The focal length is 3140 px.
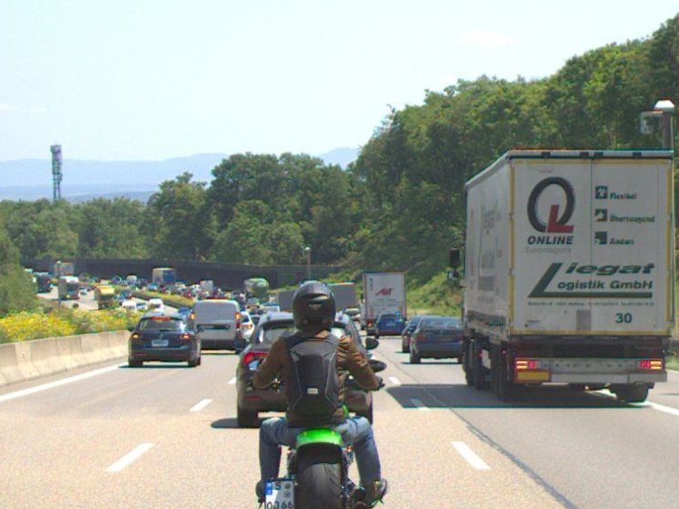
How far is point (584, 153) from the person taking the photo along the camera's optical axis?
48325 mm

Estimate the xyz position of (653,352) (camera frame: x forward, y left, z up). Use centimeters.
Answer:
(4854, -486, -151)

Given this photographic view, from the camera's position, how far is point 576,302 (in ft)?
159

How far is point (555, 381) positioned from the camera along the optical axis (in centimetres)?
4829

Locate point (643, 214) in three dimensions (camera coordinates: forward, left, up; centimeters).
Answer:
(4832, -468, 62)

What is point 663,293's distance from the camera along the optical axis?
1902 inches

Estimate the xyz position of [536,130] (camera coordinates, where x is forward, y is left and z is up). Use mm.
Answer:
(48249, -3024, 1887)

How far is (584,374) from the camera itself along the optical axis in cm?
4828

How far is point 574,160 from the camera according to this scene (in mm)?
48340

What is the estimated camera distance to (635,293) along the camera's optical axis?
158 ft

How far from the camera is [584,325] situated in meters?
48.3

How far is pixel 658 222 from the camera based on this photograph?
48302 millimetres
